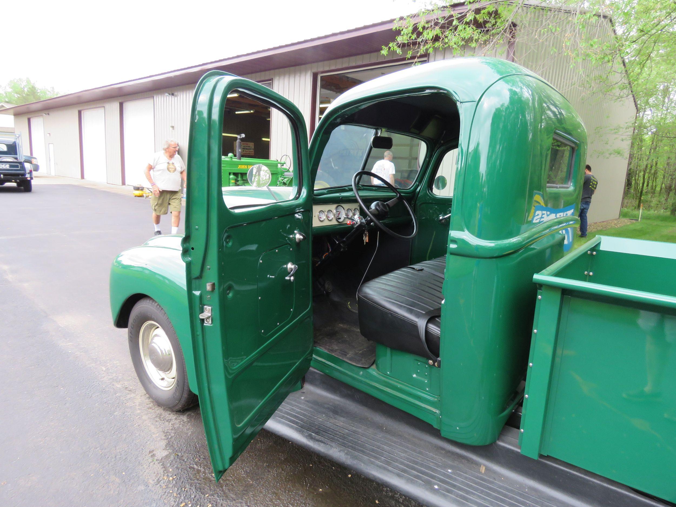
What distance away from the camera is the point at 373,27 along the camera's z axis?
25.0ft

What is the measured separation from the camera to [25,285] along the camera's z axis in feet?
16.0

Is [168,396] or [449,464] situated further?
[168,396]

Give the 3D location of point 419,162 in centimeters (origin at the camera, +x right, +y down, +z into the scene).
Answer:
(75, -83, 375)

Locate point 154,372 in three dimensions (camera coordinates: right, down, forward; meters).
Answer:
(-1.21, 0.78, 2.70)

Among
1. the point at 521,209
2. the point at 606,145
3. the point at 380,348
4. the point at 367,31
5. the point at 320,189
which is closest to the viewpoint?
the point at 521,209

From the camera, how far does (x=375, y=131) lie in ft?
10.7

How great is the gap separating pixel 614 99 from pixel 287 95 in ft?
31.4

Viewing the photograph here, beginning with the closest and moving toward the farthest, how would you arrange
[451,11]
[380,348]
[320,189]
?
[380,348] < [320,189] < [451,11]

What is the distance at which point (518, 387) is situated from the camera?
2.19 metres

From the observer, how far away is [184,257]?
1.63 m

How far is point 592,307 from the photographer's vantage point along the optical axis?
149cm

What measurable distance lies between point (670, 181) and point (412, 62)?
768 inches

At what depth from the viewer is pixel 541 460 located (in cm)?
179

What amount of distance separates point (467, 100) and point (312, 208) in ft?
3.78

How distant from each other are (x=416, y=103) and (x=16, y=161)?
16.9 meters

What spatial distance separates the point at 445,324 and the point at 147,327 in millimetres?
1850

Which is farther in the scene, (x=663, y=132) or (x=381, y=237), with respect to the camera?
(x=663, y=132)

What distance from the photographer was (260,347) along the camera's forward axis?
1914 mm

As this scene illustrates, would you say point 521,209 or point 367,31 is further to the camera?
point 367,31

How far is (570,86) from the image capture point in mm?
9844

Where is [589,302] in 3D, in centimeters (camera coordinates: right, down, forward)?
(92, 18, 149)

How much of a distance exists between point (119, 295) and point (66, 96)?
23104 millimetres
